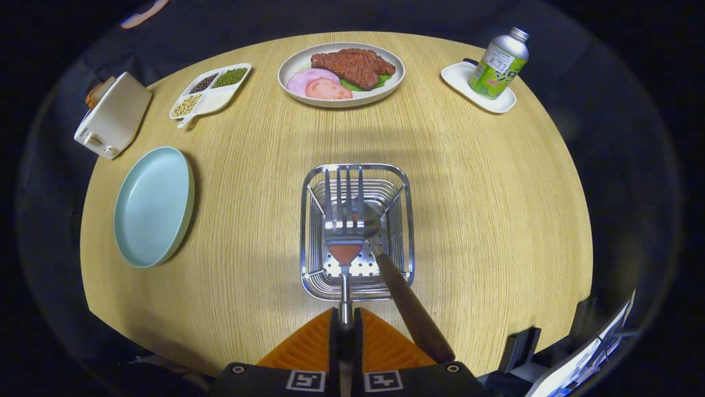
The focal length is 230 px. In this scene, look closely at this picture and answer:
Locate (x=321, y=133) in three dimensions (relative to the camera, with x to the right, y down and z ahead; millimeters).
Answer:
(-40, -101, 293)

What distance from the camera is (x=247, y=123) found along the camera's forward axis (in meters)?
0.309

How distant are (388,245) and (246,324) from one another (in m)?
0.208

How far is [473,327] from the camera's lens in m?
0.205

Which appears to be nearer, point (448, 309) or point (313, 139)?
point (448, 309)

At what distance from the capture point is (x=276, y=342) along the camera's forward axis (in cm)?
21.0

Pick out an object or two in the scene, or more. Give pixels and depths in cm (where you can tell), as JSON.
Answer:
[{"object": "wire cutlery holder", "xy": [314, 239]}, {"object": "bottle", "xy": [499, 63]}, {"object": "pale blue plate", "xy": [153, 206], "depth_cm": 25.8}, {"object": "table", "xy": [488, 204], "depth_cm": 25.2}, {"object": "spoon", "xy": [408, 304]}]

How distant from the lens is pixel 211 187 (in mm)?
277

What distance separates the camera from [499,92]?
28.8cm

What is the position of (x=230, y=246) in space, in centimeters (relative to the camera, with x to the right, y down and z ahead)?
(-15.3, 6.5, 25.0)

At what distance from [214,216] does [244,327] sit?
0.170 m

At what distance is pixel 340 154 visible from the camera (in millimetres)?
280

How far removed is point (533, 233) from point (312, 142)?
333 millimetres

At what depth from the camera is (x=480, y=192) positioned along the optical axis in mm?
258

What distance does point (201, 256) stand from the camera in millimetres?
247

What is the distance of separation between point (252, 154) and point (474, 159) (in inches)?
11.86

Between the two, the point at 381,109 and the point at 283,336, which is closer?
the point at 283,336

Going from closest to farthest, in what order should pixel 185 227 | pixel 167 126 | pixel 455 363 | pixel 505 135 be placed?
pixel 455 363, pixel 185 227, pixel 505 135, pixel 167 126
